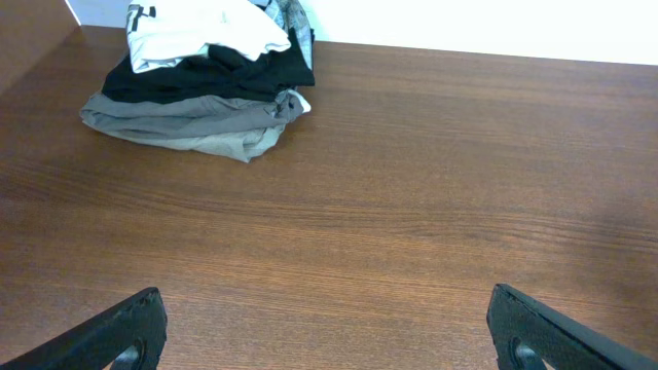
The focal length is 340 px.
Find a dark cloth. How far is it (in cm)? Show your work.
Position in the image: (222, 75)
Edge pixels: (104, 93), (303, 61)
Span in pixels = √((303 − 104)² + (93 − 61)²) = 202 px
Real span ≈ 26.9 cm
Depth = focal length × real span ÷ span in pixels = 340 × 26.9 ÷ 202 = 45.3 cm
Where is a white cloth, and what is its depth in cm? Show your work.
Position in the image: (175, 27)
Edge pixels: (128, 37), (273, 21)
Span in pixels = √((273 − 128)² + (37 − 21)²) = 146 px
Real span ≈ 20.0 cm
Depth = focal length × real span ÷ span in pixels = 340 × 20.0 ÷ 146 = 46.6 cm
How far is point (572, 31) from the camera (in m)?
0.60
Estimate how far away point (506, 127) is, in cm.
51.7
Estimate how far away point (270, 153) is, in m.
0.47
